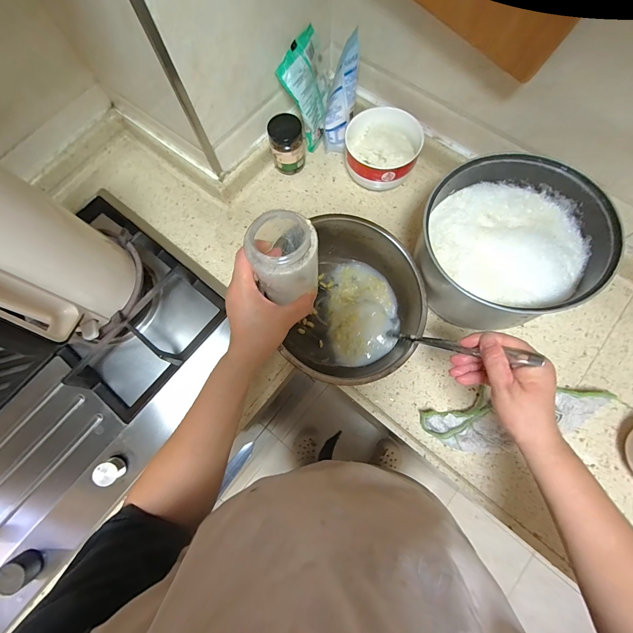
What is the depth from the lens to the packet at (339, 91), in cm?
55.7
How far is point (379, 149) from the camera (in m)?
0.530
